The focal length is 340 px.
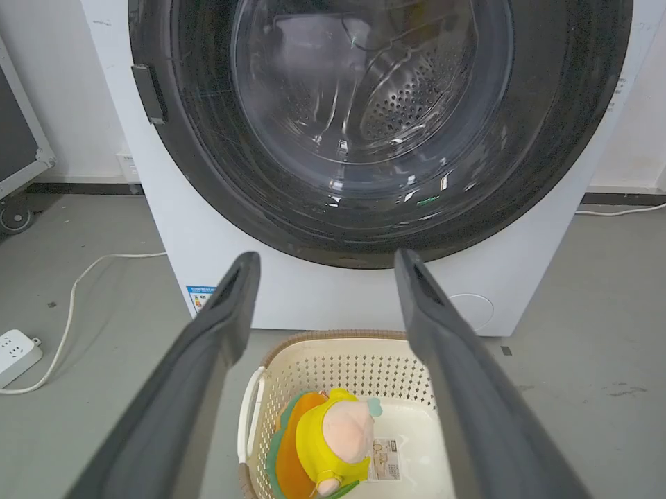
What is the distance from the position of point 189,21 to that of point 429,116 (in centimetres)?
28.9

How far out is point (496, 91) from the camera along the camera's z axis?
384mm

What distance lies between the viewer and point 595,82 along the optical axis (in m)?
0.32

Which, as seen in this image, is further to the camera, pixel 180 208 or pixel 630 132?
pixel 630 132

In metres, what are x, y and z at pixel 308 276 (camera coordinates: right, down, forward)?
(-0.043, 0.045, 0.557)

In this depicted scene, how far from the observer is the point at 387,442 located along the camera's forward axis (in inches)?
20.22

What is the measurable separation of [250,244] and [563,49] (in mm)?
448

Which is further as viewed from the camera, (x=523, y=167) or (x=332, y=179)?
(x=332, y=179)

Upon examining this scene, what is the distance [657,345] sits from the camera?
25.57 inches

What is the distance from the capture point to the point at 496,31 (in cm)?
34.8

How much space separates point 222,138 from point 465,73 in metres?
0.30

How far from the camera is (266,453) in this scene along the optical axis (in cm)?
43.7

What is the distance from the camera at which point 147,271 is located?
33.01 inches

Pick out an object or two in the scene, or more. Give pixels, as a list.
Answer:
- clear bowl window (374, 91)

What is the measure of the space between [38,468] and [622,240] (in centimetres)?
136.0

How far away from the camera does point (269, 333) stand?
0.68 m

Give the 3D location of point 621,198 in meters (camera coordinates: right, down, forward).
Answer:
(0.898, -0.158, 1.018)

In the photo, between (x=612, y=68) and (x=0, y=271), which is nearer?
(x=612, y=68)
